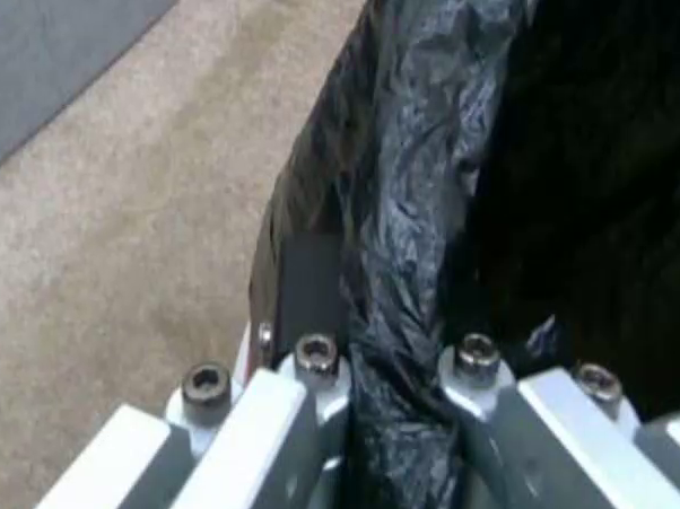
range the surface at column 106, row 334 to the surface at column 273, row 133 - 22.9 cm
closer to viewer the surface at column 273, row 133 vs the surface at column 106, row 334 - The surface at column 106, row 334
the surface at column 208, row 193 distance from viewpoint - 52.3 cm
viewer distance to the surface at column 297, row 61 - 62.4 cm
